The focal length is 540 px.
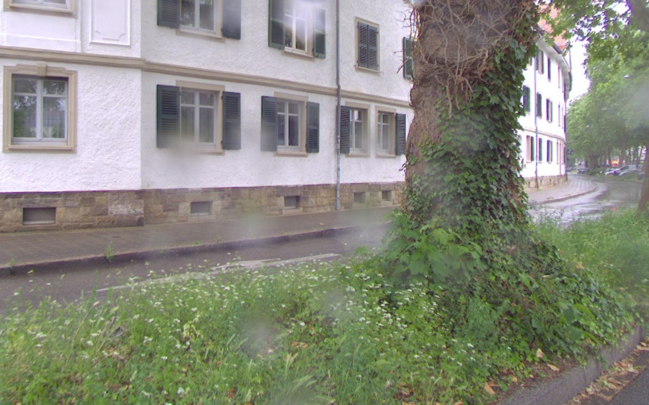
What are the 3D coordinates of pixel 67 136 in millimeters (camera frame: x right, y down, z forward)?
(-5814, -1415, 11468)

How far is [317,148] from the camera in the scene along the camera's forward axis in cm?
1708

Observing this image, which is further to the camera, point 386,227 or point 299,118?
point 299,118

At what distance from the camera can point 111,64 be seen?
11.7 m

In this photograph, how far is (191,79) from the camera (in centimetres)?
1340

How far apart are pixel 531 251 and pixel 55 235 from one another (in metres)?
8.76

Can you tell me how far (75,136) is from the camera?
1139 cm

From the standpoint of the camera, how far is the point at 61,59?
36.4 feet

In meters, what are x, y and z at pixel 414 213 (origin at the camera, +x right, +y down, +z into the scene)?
(0.80, 0.09, 5.12)

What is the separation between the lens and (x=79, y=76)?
11355 millimetres

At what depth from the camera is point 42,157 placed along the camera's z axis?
11079 mm

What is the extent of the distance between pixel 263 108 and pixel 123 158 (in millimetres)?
4573

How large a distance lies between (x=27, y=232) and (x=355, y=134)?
1155 centimetres

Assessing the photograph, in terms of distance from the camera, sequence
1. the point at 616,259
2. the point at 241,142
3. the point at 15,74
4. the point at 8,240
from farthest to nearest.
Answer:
the point at 241,142, the point at 15,74, the point at 8,240, the point at 616,259

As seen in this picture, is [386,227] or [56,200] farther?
[56,200]

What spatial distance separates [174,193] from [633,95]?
51131mm

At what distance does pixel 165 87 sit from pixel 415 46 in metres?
9.09

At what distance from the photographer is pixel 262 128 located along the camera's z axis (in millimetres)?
15237

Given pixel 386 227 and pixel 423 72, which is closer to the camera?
pixel 386 227

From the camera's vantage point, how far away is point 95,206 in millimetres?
11694

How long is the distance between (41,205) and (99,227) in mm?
1332

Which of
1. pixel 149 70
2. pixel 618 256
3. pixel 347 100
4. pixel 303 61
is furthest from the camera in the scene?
pixel 347 100

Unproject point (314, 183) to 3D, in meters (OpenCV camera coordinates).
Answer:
(-0.32, -0.57, 16.99)
